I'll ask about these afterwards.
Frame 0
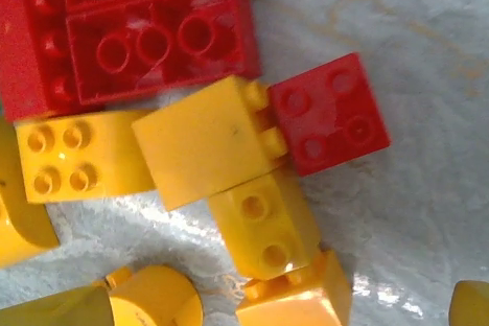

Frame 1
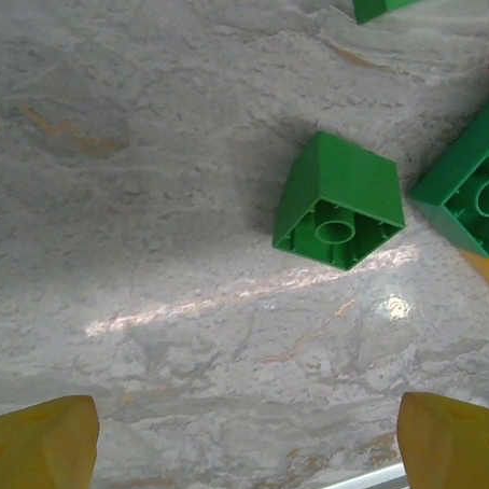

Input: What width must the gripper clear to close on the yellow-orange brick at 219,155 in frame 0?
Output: I'd put it at 42 mm.
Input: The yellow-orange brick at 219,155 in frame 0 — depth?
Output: Depth: 126 mm.
